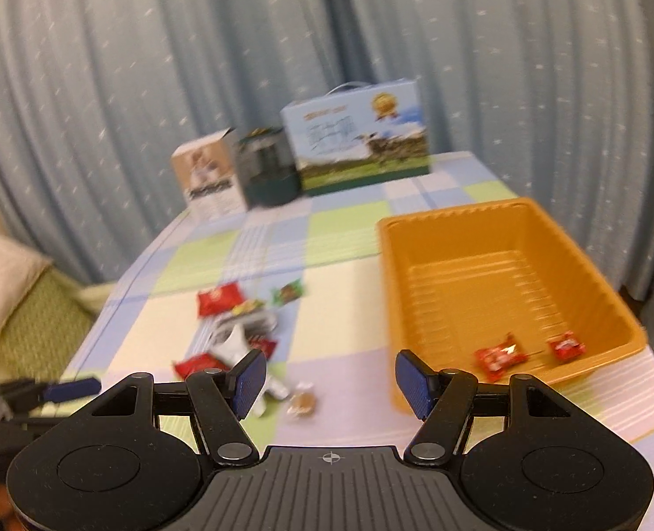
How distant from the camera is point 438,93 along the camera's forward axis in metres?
0.744

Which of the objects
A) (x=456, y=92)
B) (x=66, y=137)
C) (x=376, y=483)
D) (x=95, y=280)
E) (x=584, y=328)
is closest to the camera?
(x=376, y=483)

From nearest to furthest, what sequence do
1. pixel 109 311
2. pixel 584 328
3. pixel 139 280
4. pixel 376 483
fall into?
pixel 376 483, pixel 584 328, pixel 109 311, pixel 139 280

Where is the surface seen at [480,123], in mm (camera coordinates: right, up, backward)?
(419, 395, -780)

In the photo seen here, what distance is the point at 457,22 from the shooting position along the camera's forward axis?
2.052 ft

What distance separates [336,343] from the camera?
353 mm

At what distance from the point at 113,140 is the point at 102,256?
0.500 metres

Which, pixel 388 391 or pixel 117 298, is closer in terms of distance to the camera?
pixel 388 391

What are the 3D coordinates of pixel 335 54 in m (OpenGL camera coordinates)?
(0.019, 0.513, -0.684)

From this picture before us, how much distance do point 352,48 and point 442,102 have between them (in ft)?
0.894

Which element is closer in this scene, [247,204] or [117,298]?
[117,298]

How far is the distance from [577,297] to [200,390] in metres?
0.339

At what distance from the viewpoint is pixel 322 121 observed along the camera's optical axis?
0.622 metres

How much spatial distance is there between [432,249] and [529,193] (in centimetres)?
68.6

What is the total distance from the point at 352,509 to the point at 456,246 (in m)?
0.407

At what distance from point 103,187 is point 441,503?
1251 millimetres

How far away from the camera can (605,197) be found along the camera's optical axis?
32.20 inches

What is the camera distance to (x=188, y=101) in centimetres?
79.5

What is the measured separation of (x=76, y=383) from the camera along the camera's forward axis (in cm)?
20.8

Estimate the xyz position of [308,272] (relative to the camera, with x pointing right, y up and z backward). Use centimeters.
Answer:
(-2.6, -1.0, -47.8)

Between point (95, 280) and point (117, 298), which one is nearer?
point (117, 298)

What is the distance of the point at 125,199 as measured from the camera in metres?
0.956

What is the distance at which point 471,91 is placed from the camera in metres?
0.732
